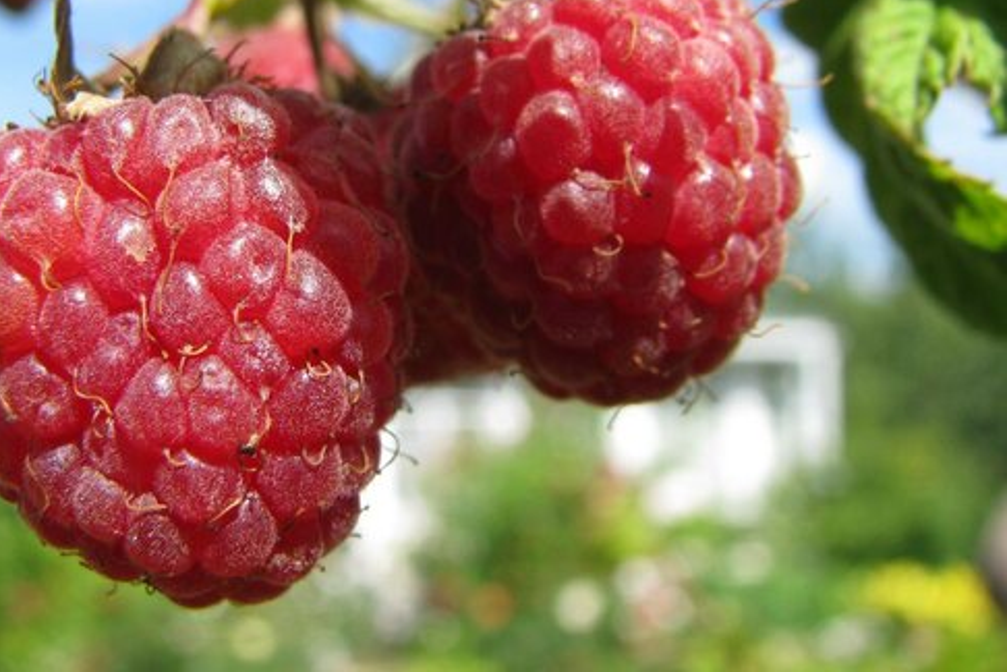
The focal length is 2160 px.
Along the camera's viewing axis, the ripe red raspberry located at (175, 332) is 0.09 metres out.
